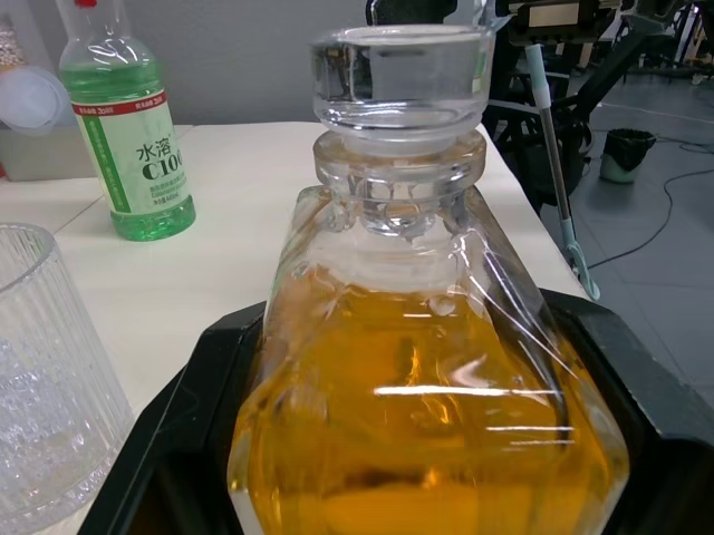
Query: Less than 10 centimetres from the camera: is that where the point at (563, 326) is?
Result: yes
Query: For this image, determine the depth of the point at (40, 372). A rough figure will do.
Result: Somewhere near 14 centimetres.
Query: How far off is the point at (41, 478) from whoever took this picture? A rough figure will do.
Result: I'd estimate 15 centimetres.
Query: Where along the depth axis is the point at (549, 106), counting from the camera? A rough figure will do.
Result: Around 97 centimetres.
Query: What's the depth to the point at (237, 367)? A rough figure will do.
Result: Roughly 7 centimetres from the viewpoint.
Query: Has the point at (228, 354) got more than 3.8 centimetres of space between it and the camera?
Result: yes
